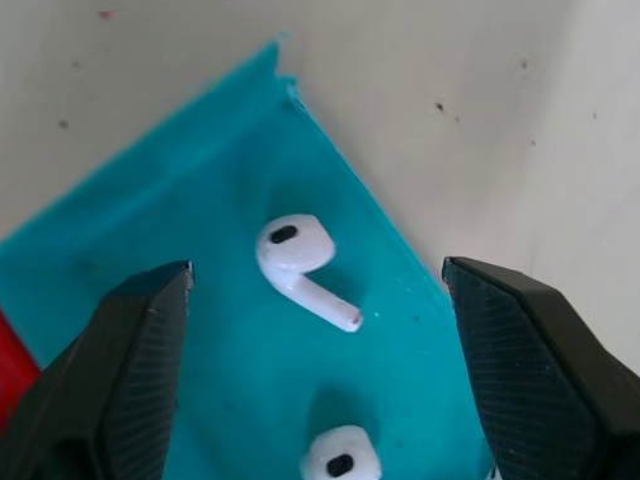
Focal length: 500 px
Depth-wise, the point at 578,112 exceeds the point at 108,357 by 0.08 m.
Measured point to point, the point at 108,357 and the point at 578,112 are 0.13 m apart.
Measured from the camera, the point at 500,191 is 0.14 m away.
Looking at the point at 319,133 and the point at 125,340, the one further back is the point at 319,133.
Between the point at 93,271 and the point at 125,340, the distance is 0.07 m.
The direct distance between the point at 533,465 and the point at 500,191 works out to 0.08 m.
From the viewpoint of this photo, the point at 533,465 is 0.07 m away.
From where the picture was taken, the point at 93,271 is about 0.13 m away.
